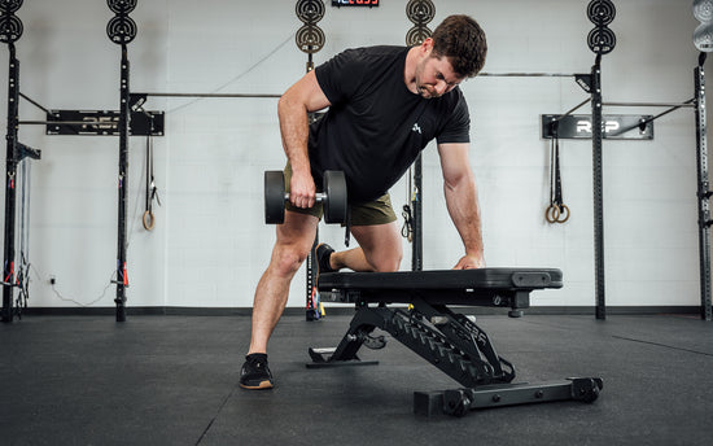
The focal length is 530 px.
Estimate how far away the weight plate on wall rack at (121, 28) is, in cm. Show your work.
Endpoints: (106, 30), (137, 30)
True span ≈ 26.2 cm
Span in the image = 137 − 106 = 31 px
Depth = focal length × true span ÷ span in the image = 530 × 26.2 ÷ 31 = 447.9 cm
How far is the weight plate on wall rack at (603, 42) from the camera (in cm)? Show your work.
Endpoints: (586, 40), (616, 40)
True span ≈ 25.9 cm
Span in the image = 616 − 586 = 30 px
Depth = focal length × true span ÷ span in the image = 530 × 25.9 ÷ 30 = 457.6 cm
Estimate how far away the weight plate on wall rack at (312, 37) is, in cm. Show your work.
Endpoints: (295, 39), (325, 39)
True span ≈ 26.0 cm
Span in the image = 325 − 295 = 30 px
Depth = focal length × true span ÷ span in the image = 530 × 26.0 ÷ 30 = 459.3 cm
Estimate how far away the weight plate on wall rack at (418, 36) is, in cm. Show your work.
Endpoints: (405, 35), (430, 35)
True span ≈ 21.5 cm
Span in the image = 430 − 405 = 25 px
Depth = focal length × true span ÷ span in the image = 530 × 21.5 ÷ 25 = 455.8 cm
